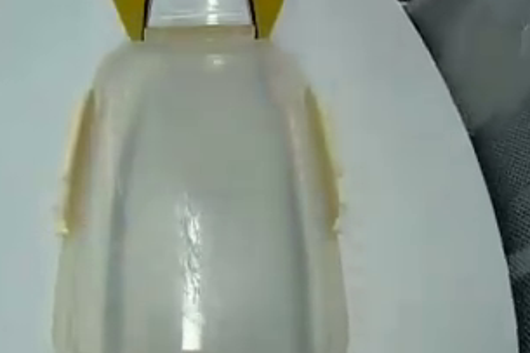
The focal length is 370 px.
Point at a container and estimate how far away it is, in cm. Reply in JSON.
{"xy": [202, 303], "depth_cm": 18.7}
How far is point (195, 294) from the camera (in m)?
0.189
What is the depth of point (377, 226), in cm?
21.4
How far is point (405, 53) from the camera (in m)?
0.282
